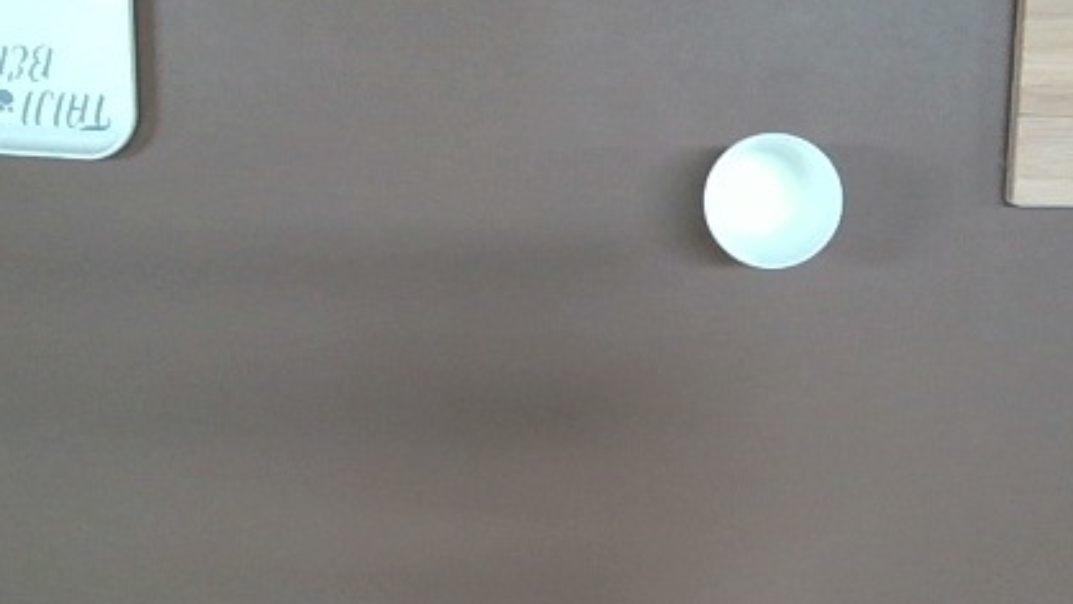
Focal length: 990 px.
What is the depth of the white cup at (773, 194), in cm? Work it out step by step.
Physical size ≈ 7.6 cm
Edges: (773, 134), (773, 267)
Apparent size = 267 - 134 = 133 px
Distance = focal length · physical size / apparent size = 990 · 7.6 / 133 = 56.6 cm
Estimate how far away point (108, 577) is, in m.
0.726
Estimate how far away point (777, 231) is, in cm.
59.9
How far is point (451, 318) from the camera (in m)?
0.667
